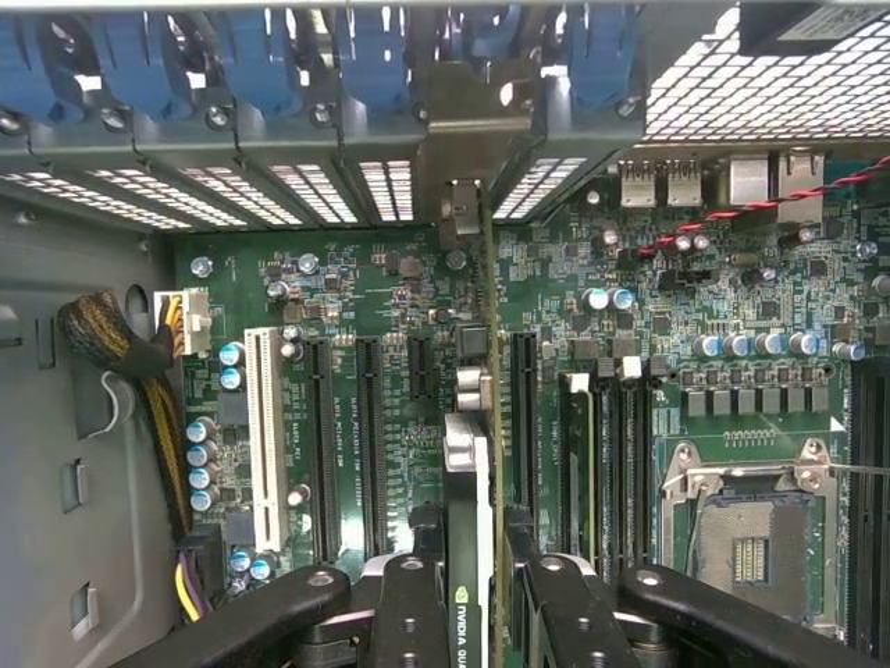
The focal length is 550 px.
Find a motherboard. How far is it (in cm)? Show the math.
Pixel: (672, 390)
Edge pixels: (184, 371), (849, 414)
Size in pixels = √((849 − 184)² + (414 − 371)²) = 666 px
Real size ≈ 27.6 cm
Depth = focal length × real size / size in pixels = 550 × 27.6 / 666 = 22.8 cm
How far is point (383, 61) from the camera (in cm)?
9.6
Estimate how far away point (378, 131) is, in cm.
10.9
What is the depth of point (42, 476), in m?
0.147
